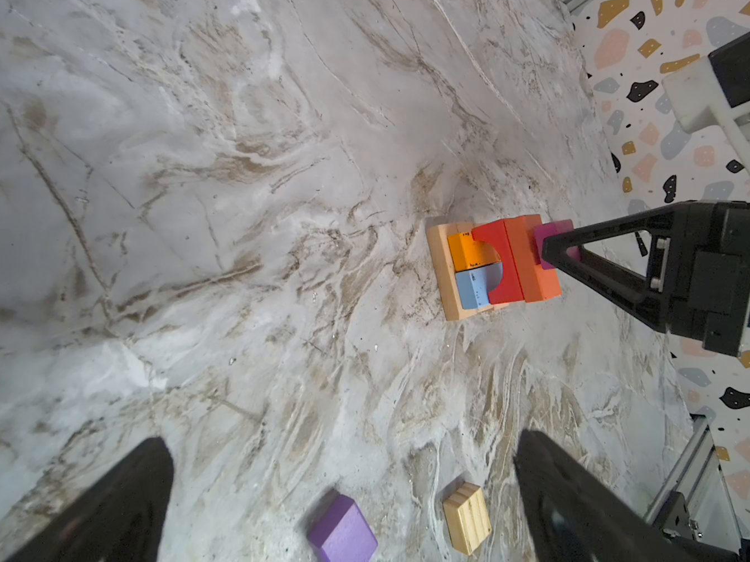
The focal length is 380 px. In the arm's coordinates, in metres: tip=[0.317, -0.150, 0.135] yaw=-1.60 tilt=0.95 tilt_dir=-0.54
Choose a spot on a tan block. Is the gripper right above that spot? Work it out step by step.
Tan block: at (466, 504)
Going straight down, the gripper lands at: (202, 419)
Offset right in the picture ≈ 0.186 m
Offset up in the picture ≈ -0.062 m
Picture right, in the arm's axes = (cos(yaw), sin(yaw)) = (cos(-1.60), sin(-1.60)) = (-0.029, -1.000)
Picture up, in the arm's axes = (-sin(yaw), cos(yaw)) = (1.000, -0.029)
Move = offset right × picture right + offset up × picture up = 0.186 × (-0.029, -1.000) + (-0.062) × (1.000, -0.029) = (-0.067, -0.184) m
New position = tip + move = (0.317, -0.150) + (-0.067, -0.184) = (0.250, -0.334) m
Length of the move = √((-0.067)² + (-0.184)²) = 0.196 m
Lined up (within 0.02 m)? 0.196 ≥ 0.02, so no
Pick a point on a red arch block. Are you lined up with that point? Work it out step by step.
Red arch block: at (492, 233)
Going straight down, the gripper lands at: (202, 419)
Offset right in the picture ≈ 0.195 m
Offset up in the picture ≈ 0.119 m
Picture right, in the arm's axes = (cos(yaw), sin(yaw)) = (cos(-1.60), sin(-1.60)) = (-0.029, -1.000)
Picture up, in the arm's axes = (-sin(yaw), cos(yaw)) = (1.000, -0.029)
Move = offset right × picture right + offset up × picture up = 0.195 × (-0.029, -1.000) + 0.119 × (1.000, -0.029) = (0.113, -0.198) m
New position = tip + move = (0.317, -0.150) + (0.113, -0.198) = (0.430, -0.348) m
Length of the move = √(0.113² + (-0.198)²) = 0.228 m
Lined up (within 0.02 m)? 0.228 ≥ 0.02, so no
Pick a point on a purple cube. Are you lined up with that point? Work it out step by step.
Purple cube: at (339, 537)
Going straight down, the gripper lands at: (202, 419)
Offset right in the picture ≈ 0.077 m
Offset up in the picture ≈ -0.060 m
Picture right, in the arm's axes = (cos(yaw), sin(yaw)) = (cos(-1.60), sin(-1.60)) = (-0.029, -1.000)
Picture up, in the arm's axes = (-sin(yaw), cos(yaw)) = (1.000, -0.029)
Move = offset right × picture right + offset up × picture up = 0.077 × (-0.029, -1.000) + (-0.060) × (1.000, -0.029) = (-0.062, -0.075) m
New position = tip + move = (0.317, -0.150) + (-0.062, -0.075) = (0.255, -0.225) m
Length of the move = √((-0.062)² + (-0.075)²) = 0.097 m
Lined up (within 0.02 m)? 0.097 ≥ 0.02, so no
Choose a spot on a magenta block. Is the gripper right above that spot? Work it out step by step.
Magenta block: at (544, 231)
Going straight down, the gripper lands at: (202, 419)
Offset right in the picture ≈ 0.202 m
Offset up in the picture ≈ 0.111 m
Picture right, in the arm's axes = (cos(yaw), sin(yaw)) = (cos(-1.60), sin(-1.60)) = (-0.029, -1.000)
Picture up, in the arm's axes = (-sin(yaw), cos(yaw)) = (1.000, -0.029)
Move = offset right × picture right + offset up × picture up = 0.202 × (-0.029, -1.000) + 0.111 × (1.000, -0.029) = (0.105, -0.205) m
New position = tip + move = (0.317, -0.150) + (0.105, -0.205) = (0.422, -0.355) m
Length of the move = √(0.105² + (-0.205)²) = 0.230 m
Lined up (within 0.02 m)? 0.230 ≥ 0.02, so no
